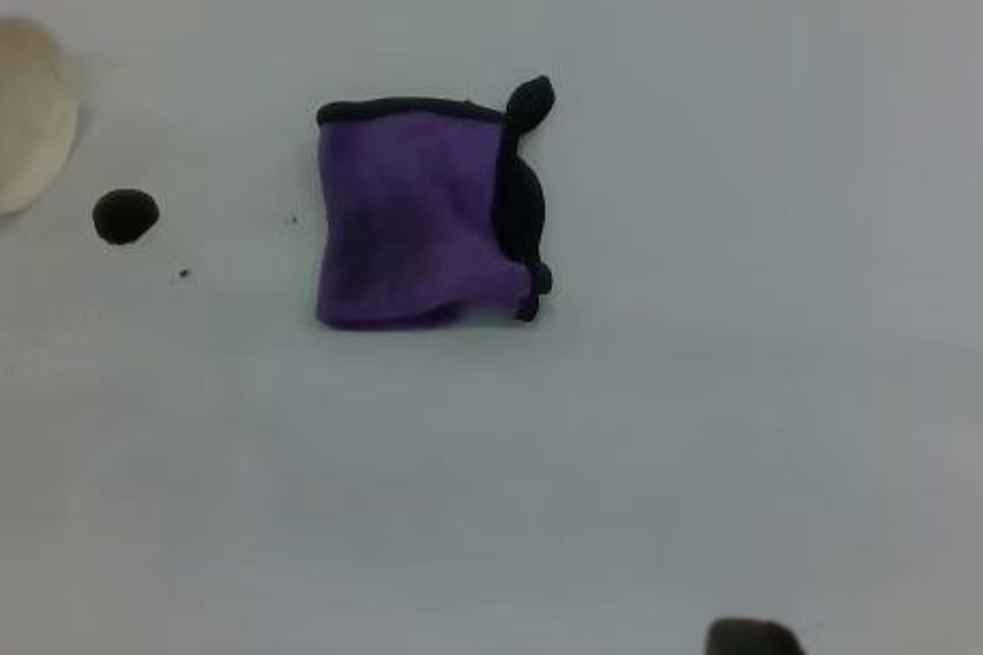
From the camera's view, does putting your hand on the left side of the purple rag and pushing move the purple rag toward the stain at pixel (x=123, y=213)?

no

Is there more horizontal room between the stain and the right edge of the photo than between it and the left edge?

yes

